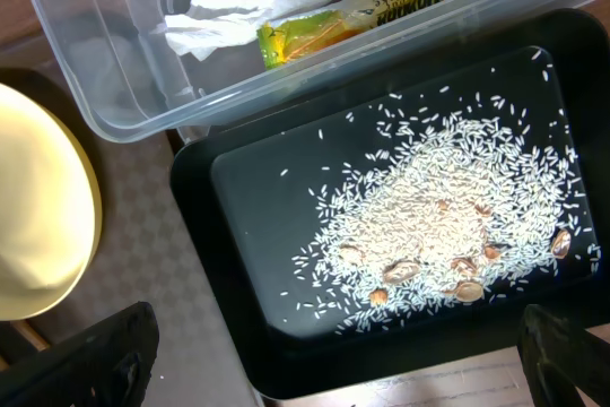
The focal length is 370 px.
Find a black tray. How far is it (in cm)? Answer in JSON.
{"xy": [299, 363], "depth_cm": 28.5}
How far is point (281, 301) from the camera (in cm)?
28.4
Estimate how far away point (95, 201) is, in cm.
27.4
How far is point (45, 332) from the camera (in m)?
0.309
